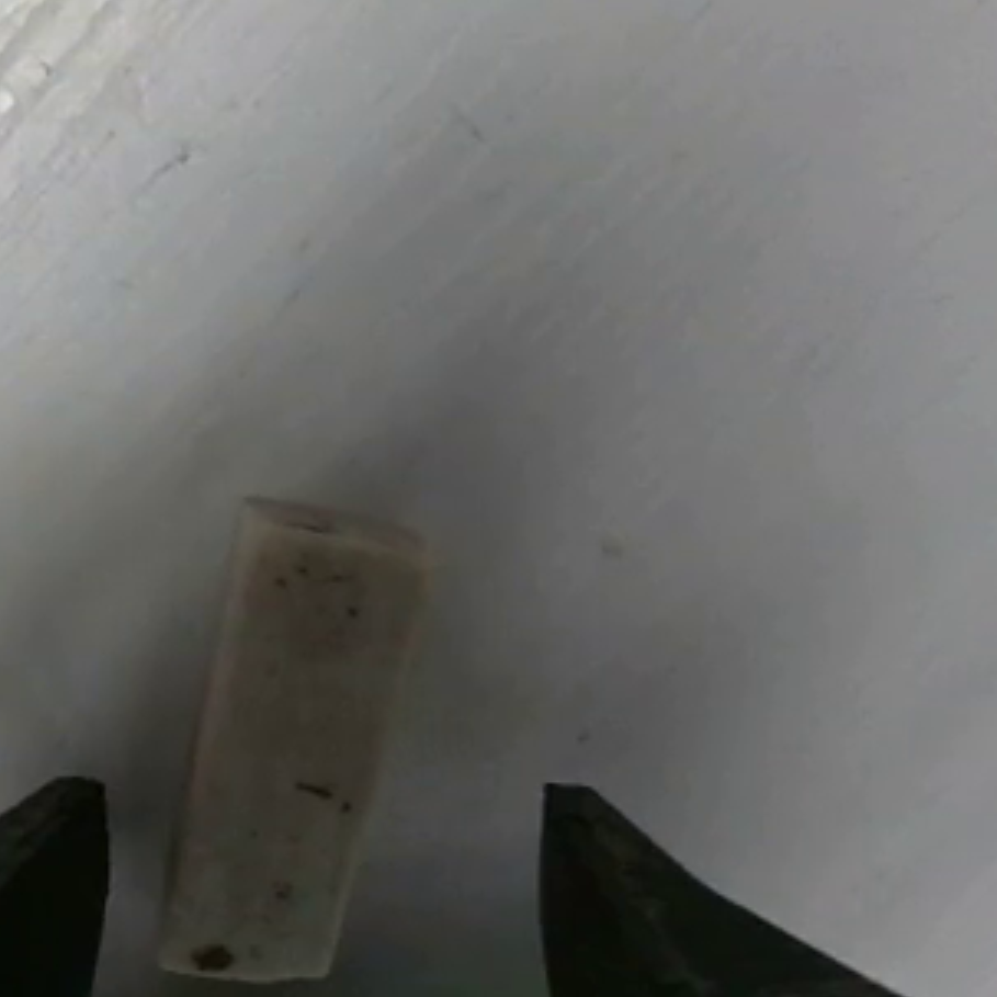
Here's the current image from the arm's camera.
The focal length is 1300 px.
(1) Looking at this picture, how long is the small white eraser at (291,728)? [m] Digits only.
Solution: 0.055
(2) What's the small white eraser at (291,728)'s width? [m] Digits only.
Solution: 0.020
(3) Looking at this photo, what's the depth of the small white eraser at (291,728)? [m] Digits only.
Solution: 0.140
